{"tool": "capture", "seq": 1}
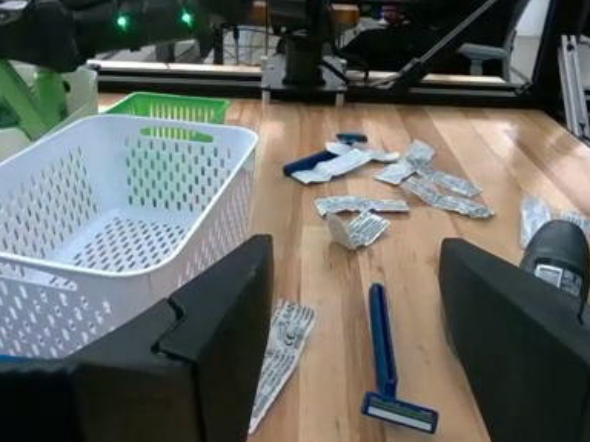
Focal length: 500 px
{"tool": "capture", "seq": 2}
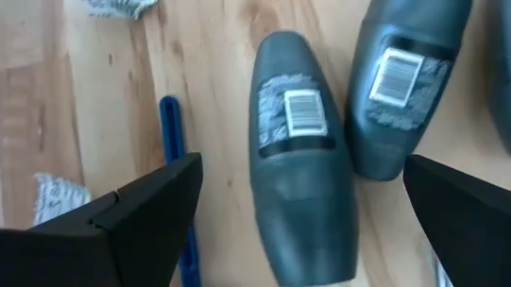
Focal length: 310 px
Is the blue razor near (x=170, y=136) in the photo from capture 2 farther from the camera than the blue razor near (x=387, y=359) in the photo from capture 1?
no
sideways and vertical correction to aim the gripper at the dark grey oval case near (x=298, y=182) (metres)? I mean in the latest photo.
0.002 metres to the left; 0.010 metres down
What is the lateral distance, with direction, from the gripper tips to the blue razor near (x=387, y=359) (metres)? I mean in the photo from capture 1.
0.030 metres to the right
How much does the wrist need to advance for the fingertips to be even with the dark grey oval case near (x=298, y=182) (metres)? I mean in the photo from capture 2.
0.009 metres
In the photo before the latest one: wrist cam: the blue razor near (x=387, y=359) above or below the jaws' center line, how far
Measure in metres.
0.130 metres down
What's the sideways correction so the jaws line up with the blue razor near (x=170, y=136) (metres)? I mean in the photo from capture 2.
0.065 metres to the left
